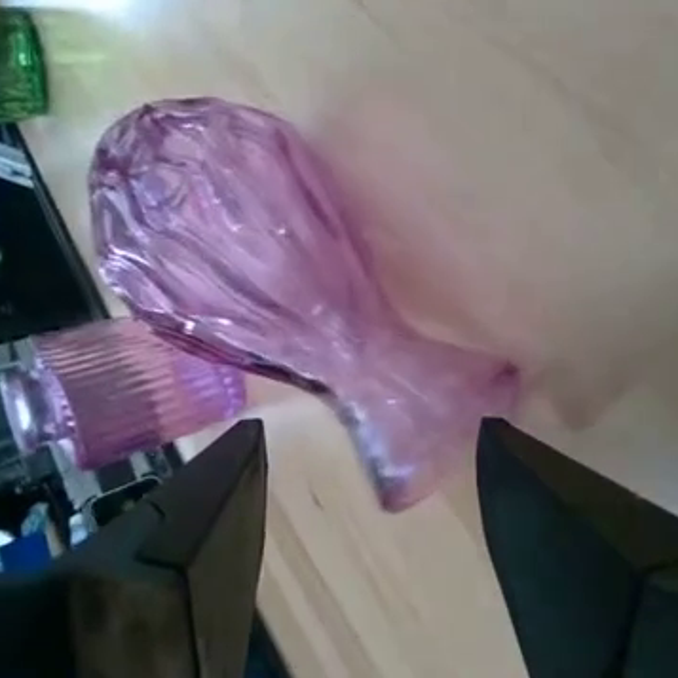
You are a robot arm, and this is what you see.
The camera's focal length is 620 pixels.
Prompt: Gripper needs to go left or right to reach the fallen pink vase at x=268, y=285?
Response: For the fallen pink vase at x=268, y=285, it's left.

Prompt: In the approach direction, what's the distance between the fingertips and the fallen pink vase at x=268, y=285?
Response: Looks like 1.3 in.

